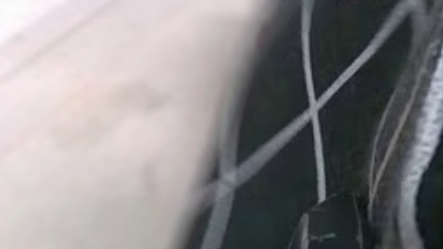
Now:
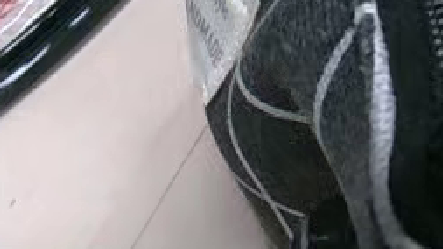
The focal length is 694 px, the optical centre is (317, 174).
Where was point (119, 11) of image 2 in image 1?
out of view
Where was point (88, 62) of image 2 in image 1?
out of view
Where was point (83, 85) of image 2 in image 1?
out of view
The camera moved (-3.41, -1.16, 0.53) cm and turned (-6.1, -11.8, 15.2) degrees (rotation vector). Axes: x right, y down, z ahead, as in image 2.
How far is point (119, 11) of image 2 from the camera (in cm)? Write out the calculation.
Same point in image 1: out of view, so can't triangulate
Depth by eye ≈ 35.3 cm
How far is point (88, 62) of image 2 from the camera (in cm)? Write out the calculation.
Same point in image 1: out of view, so can't triangulate
Depth by eye ≈ 33.2 cm
